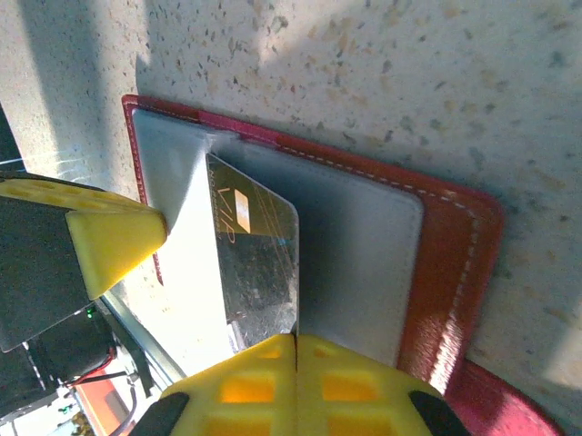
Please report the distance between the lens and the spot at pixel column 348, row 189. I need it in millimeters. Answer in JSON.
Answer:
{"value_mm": 78}
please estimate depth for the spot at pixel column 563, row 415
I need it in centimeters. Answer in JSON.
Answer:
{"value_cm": 6.9}
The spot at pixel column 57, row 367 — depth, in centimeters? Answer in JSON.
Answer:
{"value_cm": 36.4}
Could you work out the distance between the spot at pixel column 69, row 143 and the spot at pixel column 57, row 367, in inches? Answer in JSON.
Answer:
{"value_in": 9.4}
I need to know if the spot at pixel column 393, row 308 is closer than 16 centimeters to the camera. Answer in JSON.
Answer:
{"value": true}
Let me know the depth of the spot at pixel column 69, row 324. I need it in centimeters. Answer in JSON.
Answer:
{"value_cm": 38.4}
